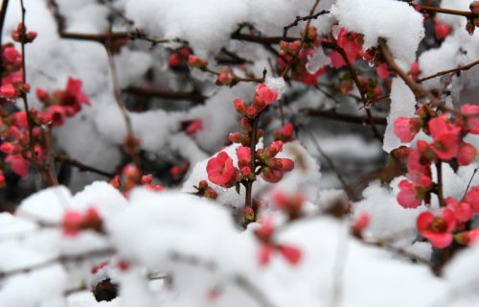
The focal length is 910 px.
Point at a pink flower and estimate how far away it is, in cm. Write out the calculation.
Location: (444, 137)
Edge pixels: (439, 115), (448, 159)
Apparent size = sqrt((448 - 439)^2 + (159 - 115)^2) = 45 px
True size ≈ 3.7 cm
Depth = focal length * true size / apparent size = 910 * 3.7 / 45 = 74.8 cm
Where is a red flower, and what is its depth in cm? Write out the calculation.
Location: (437, 227)
Edge pixels: (418, 217), (452, 237)
Apparent size = sqrt((452 - 418)^2 + (237 - 217)^2) = 39 px
True size ≈ 3.2 cm
Depth = focal length * true size / apparent size = 910 * 3.2 / 39 = 74.7 cm
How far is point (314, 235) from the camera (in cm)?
61.5
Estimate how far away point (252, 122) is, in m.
0.912
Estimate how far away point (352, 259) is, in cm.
62.2
